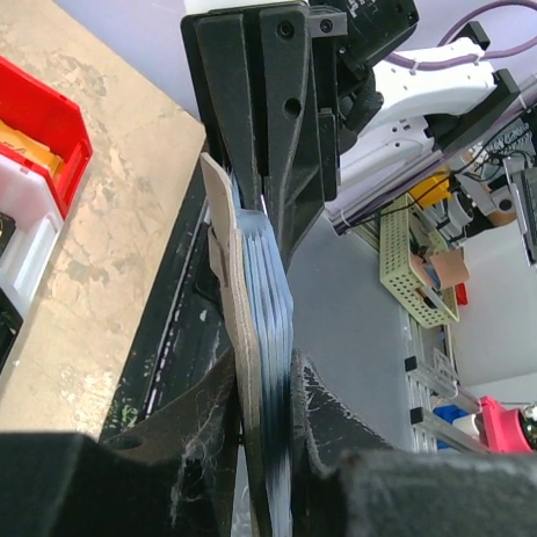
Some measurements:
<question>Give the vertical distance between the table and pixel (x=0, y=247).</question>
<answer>0.018 metres</answer>
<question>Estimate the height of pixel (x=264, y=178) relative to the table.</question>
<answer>0.344 metres</answer>
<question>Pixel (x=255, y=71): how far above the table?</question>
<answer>0.364 metres</answer>
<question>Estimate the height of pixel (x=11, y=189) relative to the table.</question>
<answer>0.053 metres</answer>
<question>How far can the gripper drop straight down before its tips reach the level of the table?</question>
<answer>0.343 metres</answer>
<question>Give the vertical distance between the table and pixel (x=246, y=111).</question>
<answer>0.356 metres</answer>
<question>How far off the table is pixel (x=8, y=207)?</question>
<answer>0.029 metres</answer>
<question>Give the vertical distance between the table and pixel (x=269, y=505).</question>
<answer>0.358 metres</answer>
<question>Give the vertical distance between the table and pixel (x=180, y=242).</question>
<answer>0.000 metres</answer>
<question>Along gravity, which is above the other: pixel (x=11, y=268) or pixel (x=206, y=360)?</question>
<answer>pixel (x=11, y=268)</answer>
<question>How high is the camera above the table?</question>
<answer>0.445 metres</answer>
